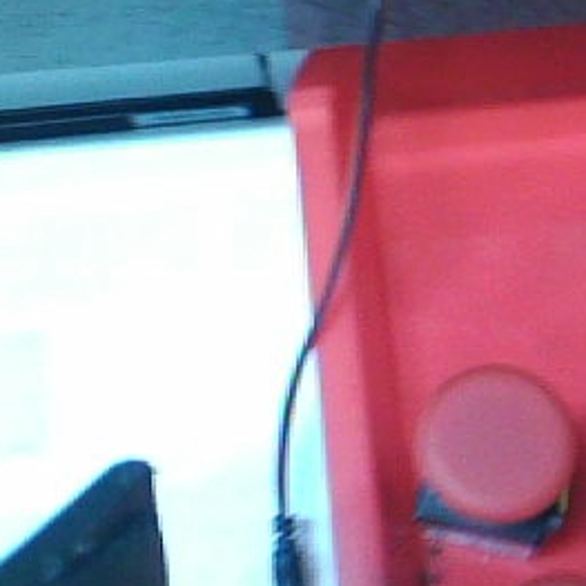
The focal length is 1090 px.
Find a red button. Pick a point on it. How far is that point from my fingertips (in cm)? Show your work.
Where the fingertips would meet: at (468, 534), depth ~ 11.7 cm
Red button: at (495, 435), depth ~ 26.0 cm
Forward = object depth - fingertip depth = 26.0 - 11.7 = 14.3 cm
Right of the fingertips ~ 1.0 cm
Down from the fingertips ~ 1.6 cm
Distance = sqrt(forward**2 + right**2 + down**2) = sqrt(14.3**2 + 1.0**2 + 1.6**2) = 14.4 cm
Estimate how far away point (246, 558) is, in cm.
32.2
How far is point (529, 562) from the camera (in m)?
0.32
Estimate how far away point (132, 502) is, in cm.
10.1
